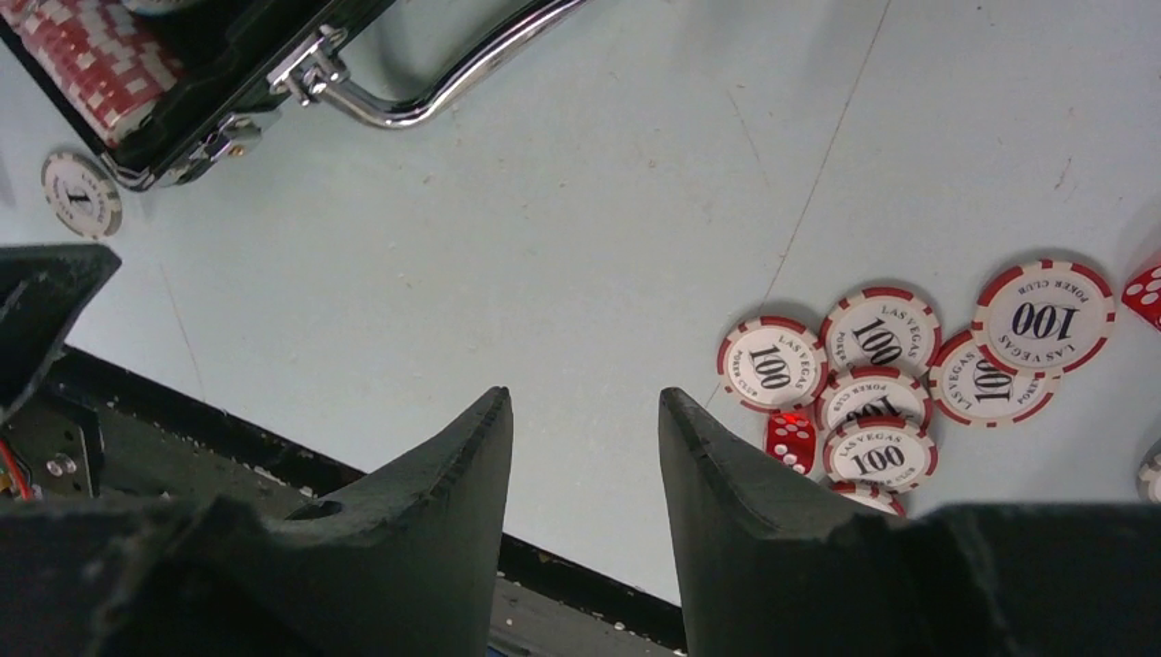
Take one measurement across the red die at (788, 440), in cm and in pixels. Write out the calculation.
Actual size ≈ 1.9 cm
Edge pixels: (765, 438), (817, 443)
Size in pixels = √((817 − 765)² + (443 − 438)²) = 52 px
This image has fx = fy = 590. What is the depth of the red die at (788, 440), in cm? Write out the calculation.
Distance from the camera = focal length × actual size / size in pixels = 590 × 1.9 / 52 = 21.6 cm
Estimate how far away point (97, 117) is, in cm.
19.5
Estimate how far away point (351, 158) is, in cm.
23.1
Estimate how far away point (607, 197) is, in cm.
21.3
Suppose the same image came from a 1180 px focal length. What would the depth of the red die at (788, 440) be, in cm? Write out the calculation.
Distance from the camera = focal length × actual size / size in pixels = 1180 × 1.9 / 52 = 43.1 cm
